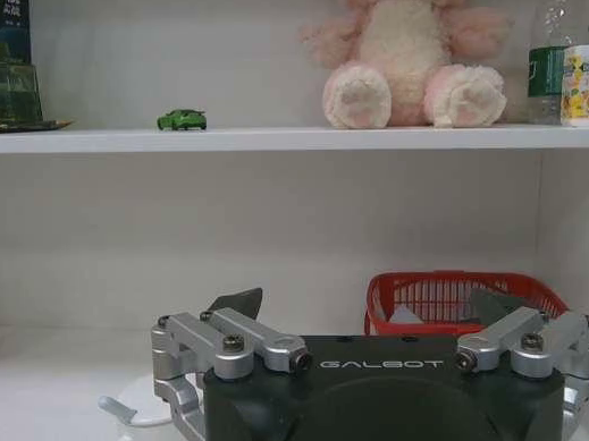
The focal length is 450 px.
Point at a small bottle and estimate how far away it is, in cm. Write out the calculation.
Pixel: (558, 30)
Endpoints: (531, 39), (577, 44)
Size in the image = √((577 − 531)² + (44 − 39)²) = 46 px
Actual size ≈ 4.9 cm
Distance from the camera = focal length × actual size / size in the image = 450 × 4.9 / 46 = 47.9 cm
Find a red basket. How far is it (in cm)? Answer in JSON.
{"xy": [439, 295], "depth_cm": 69.5}
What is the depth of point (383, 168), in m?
0.68
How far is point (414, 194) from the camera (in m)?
0.68
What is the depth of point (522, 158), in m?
0.66
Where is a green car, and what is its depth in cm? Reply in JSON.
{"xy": [182, 119], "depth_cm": 51.4}
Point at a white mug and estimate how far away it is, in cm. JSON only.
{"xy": [150, 434], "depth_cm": 39.8}
